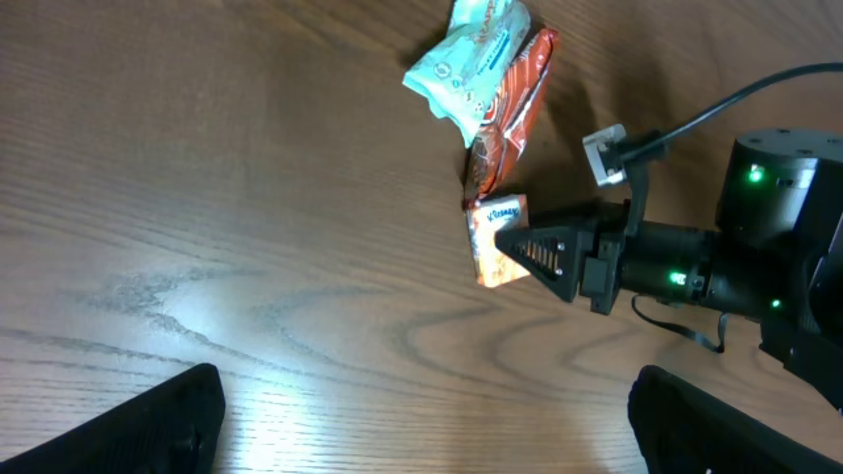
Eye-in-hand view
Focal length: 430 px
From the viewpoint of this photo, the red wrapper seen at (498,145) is 363 millimetres away.
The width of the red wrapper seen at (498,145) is 38 millimetres.
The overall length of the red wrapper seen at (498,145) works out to 160 millimetres.
